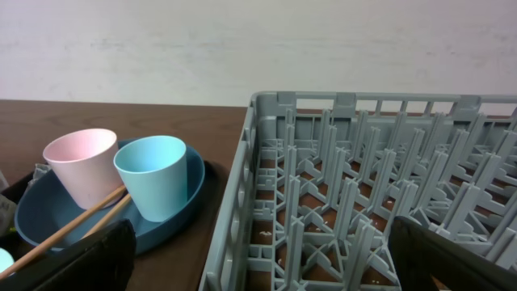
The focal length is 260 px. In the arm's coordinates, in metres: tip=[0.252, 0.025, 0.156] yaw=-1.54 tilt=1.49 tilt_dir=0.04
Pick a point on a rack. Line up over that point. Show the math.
Rack: at (363, 194)
Where the gripper would land: below the picture
Error right in the picture: about 0.133 m
Error up in the picture: about 0.201 m
Picture right, in the arm's axes = (cos(yaw), sin(yaw)) = (cos(-1.54), sin(-1.54)) = (0.031, -1.000)
Picture up, in the arm's axes = (-sin(yaw), cos(yaw)) = (1.000, 0.031)
Move = error right * picture right + error up * picture up = 0.133 * (0.031, -1.000) + 0.201 * (1.000, 0.031) = (0.205, -0.127) m
Goal = tip + move = (0.252, 0.025) + (0.205, -0.127) = (0.457, -0.102) m
Length of the move = sqrt(0.205^2 + (-0.127)^2) = 0.241 m
Lined up already (within 0.02 m)? 0.241 >= 0.02, so no
